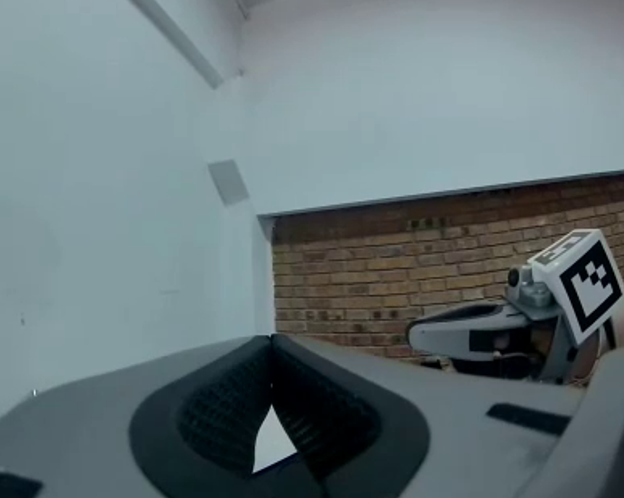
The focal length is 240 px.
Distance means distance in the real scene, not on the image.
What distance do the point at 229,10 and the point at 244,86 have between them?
0.746m

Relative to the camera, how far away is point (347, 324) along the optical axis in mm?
1358

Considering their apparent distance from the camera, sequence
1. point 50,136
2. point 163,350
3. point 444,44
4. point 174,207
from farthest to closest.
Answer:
point 444,44 → point 174,207 → point 163,350 → point 50,136

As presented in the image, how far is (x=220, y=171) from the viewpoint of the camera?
1.155 meters

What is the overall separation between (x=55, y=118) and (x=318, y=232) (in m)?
1.304

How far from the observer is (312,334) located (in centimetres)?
139.4

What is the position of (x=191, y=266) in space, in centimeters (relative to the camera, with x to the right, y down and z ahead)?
(-53.2, 8.8, 100.0)

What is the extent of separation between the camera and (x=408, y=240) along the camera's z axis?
1.327 meters

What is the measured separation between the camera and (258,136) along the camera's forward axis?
1359 mm

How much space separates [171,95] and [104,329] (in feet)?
3.292

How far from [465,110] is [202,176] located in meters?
1.460

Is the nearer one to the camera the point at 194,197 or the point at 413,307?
the point at 194,197

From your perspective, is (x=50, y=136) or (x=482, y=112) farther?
(x=482, y=112)

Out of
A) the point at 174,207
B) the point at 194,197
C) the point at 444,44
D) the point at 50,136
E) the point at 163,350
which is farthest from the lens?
the point at 444,44

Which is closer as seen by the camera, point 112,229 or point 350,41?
point 112,229

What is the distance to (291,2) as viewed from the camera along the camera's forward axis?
4.643ft

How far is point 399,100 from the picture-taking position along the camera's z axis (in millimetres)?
1208

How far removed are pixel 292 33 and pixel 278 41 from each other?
0.126 meters

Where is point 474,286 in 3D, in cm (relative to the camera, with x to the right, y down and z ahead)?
(87.9, 21.3, 123.6)

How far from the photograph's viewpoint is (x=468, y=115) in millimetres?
1127

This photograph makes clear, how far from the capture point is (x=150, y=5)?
1.985 ft

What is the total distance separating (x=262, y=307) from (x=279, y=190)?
651 millimetres

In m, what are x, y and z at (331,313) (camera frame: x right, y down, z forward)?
(0.112, 0.364, 1.381)
